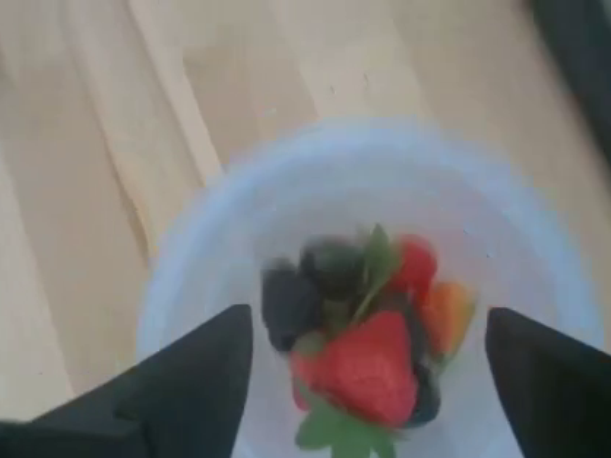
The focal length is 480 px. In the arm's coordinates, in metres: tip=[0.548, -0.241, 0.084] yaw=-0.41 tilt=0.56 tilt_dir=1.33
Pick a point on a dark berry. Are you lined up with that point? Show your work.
Dark berry: pixel (331, 256)
Where the gripper would land: (367, 343)
Error right in the image ≈ -0.009 m
Error up in the image ≈ 0.024 m
Image right, in the arm's axes = (cos(yaw), sin(yaw)) = (cos(-0.41), sin(-0.41)) = (0.917, -0.399)
Image up, in the arm's axes = (-sin(yaw), cos(yaw)) = (0.399, 0.917)
Move = error right × image right + error up × image up = -0.009 × (0.917, -0.399) + 0.024 × (0.399, 0.917) = (0.001, 0.026) m
New position = tip + move = (0.548, -0.241) + (0.001, 0.026) = (0.549, -0.215) m
Length of the move = √(0.001² + 0.026²) = 0.026 m
Lined up (within 0.02 m)? 0.026 ≥ 0.02, so no
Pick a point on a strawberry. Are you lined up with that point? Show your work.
Strawberry: pixel (412, 286)
Where the gripper would land: (367, 343)
Error right in the image ≈ 0.013 m
Error up in the image ≈ 0.017 m
Image right, in the arm's axes = (cos(yaw), sin(yaw)) = (cos(-0.41), sin(-0.41)) = (0.917, -0.399)
Image up, in the arm's axes = (-sin(yaw), cos(yaw)) = (0.399, 0.917)
Move = error right × image right + error up × image up = 0.013 × (0.917, -0.399) + 0.017 × (0.399, 0.917) = (0.019, 0.010) m
New position = tip + move = (0.548, -0.241) + (0.019, 0.010) = (0.567, -0.231) m
Length of the move = √(0.019² + 0.010²) = 0.021 m
Lined up (within 0.02 m)? 0.021 ≥ 0.02, so no
